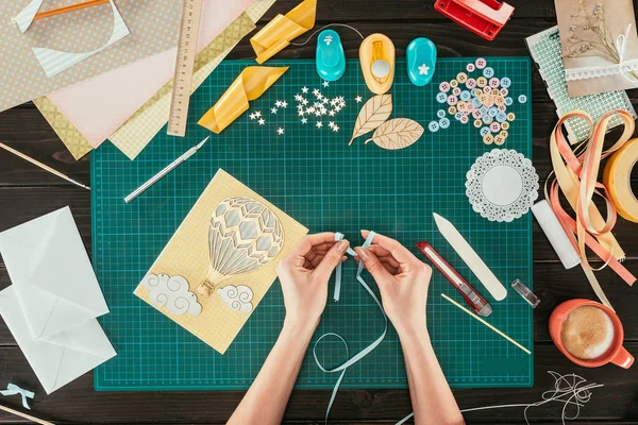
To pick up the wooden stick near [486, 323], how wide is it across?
0.5 cm.
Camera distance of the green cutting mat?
78.2 cm.
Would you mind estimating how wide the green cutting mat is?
60.0 cm.
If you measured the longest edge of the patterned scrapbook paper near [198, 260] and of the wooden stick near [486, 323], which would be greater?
The patterned scrapbook paper.
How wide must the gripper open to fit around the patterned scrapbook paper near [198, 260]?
15.7 cm.
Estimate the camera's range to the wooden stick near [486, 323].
78.2 cm.
